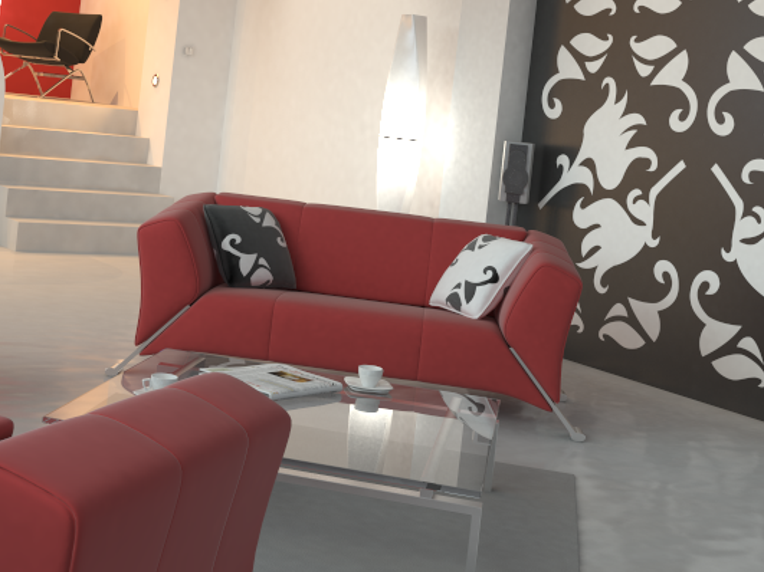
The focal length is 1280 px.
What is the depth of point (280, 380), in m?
4.016
